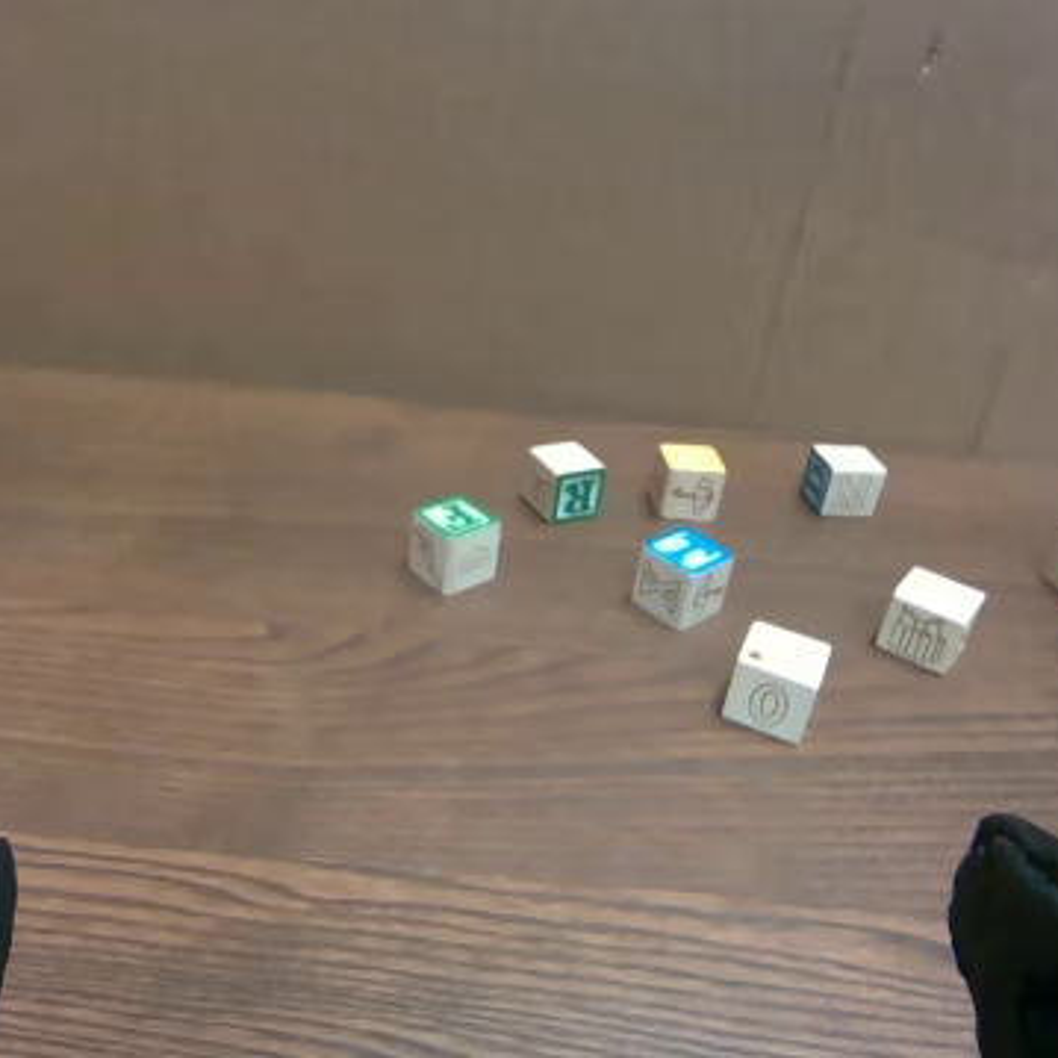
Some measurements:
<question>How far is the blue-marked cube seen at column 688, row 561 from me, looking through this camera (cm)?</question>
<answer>41.4 cm</answer>
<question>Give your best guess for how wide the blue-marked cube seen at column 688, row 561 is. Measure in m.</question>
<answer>0.039 m</answer>
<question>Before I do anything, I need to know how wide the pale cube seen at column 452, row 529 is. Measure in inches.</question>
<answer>1.6 in</answer>
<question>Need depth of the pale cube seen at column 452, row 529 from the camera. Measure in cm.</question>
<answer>42.2 cm</answer>
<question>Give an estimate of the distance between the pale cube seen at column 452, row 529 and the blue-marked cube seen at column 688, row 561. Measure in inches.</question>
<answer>4.1 in</answer>
